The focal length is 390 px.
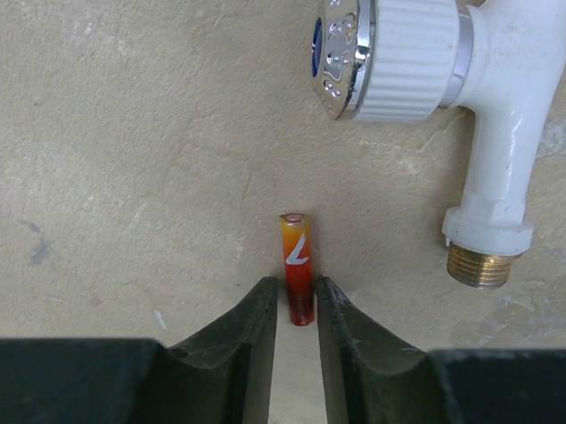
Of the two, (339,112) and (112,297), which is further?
(112,297)

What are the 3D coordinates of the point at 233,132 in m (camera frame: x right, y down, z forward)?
(-0.017, -0.028, 0.135)

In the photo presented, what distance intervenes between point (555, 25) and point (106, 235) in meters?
0.16

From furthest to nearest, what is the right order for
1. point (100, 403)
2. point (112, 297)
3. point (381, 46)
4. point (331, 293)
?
1. point (112, 297)
2. point (331, 293)
3. point (381, 46)
4. point (100, 403)

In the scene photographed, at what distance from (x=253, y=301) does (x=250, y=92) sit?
69 millimetres

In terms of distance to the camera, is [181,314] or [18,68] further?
[181,314]

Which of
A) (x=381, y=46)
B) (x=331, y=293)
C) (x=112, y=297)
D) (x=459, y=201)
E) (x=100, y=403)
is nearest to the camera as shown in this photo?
(x=100, y=403)

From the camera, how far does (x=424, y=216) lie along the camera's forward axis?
0.14 meters

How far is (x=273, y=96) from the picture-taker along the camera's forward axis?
0.429 feet

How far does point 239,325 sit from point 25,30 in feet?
0.39

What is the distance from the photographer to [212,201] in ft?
0.47

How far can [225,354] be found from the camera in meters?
0.07

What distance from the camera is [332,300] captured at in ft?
0.36

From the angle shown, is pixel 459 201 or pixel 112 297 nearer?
pixel 459 201

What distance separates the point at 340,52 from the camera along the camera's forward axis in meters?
0.09

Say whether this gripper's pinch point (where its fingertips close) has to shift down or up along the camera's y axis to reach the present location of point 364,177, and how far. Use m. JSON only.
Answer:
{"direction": "up", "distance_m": 0.041}

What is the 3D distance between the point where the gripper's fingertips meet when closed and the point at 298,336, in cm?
2.7

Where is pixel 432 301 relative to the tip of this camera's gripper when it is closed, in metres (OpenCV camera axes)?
(0.056, 0.008, 0.003)

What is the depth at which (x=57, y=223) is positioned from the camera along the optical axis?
0.490 ft

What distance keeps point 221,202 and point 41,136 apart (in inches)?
2.66

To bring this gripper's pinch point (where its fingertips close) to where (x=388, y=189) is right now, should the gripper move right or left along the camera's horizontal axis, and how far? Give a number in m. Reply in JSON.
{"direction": "right", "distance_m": 0.034}

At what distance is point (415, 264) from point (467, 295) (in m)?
0.03

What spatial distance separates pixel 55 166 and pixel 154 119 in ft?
0.14

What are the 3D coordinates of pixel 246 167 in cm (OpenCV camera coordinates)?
(-1.3, -1.6, 13.9)

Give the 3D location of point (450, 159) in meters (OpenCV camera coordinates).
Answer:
(0.059, -0.019, 0.133)

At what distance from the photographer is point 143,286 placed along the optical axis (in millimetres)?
156

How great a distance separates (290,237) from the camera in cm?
13.9
